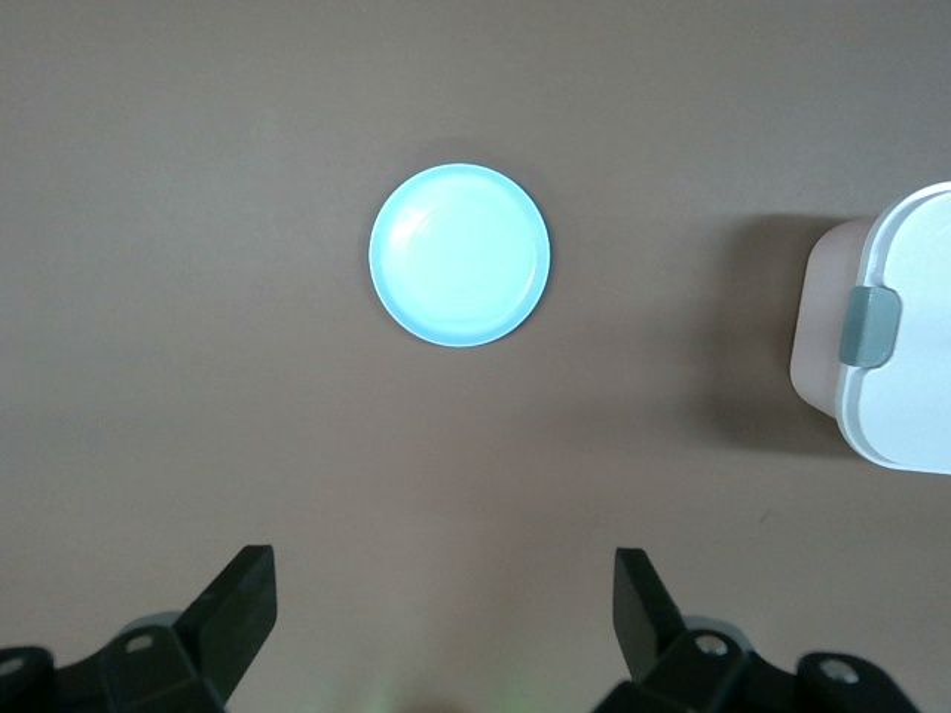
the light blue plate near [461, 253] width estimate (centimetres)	18
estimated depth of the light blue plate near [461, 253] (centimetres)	60
